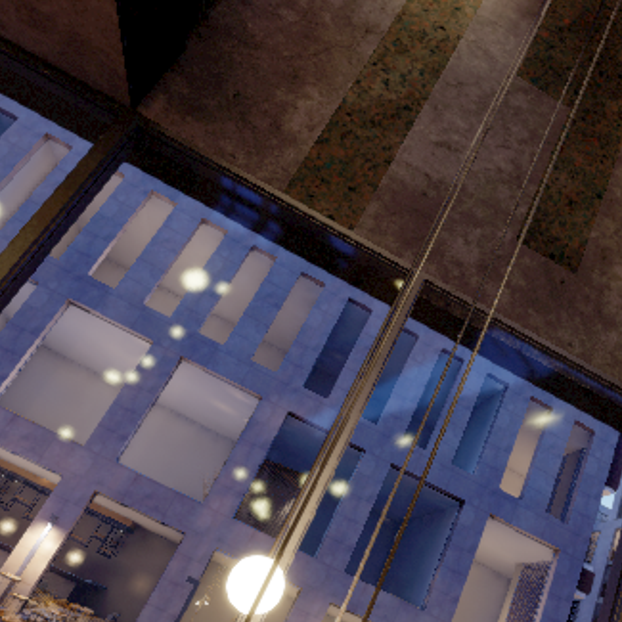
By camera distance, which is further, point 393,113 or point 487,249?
point 393,113

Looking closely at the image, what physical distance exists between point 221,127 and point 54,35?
98cm

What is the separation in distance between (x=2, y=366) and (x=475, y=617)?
21946 millimetres

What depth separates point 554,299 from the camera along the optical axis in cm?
405

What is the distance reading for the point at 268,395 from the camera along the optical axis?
21.1m

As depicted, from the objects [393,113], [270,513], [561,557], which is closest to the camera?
[393,113]

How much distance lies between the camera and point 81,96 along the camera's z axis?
13.6ft

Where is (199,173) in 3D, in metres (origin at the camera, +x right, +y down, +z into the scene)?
(-0.67, -0.85, 4.19)

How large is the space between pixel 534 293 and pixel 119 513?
23.2 metres

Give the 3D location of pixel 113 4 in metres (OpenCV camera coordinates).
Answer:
(-0.95, -1.50, 3.45)

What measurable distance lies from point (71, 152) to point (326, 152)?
21.7 meters

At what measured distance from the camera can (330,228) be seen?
13.1 ft

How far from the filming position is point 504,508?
20.6 meters

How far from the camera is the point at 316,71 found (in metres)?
4.49

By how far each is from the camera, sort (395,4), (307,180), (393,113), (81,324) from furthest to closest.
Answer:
1. (81,324)
2. (395,4)
3. (393,113)
4. (307,180)

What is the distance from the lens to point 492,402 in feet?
77.2

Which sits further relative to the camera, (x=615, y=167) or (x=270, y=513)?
(x=270, y=513)

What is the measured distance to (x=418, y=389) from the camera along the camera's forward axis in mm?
22054

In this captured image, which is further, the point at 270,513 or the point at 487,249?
the point at 270,513

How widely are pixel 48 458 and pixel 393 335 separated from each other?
18088 mm

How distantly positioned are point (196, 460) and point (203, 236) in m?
9.96

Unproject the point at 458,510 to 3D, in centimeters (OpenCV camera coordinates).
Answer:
(530, 714, 2067)

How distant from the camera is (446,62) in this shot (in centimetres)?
477
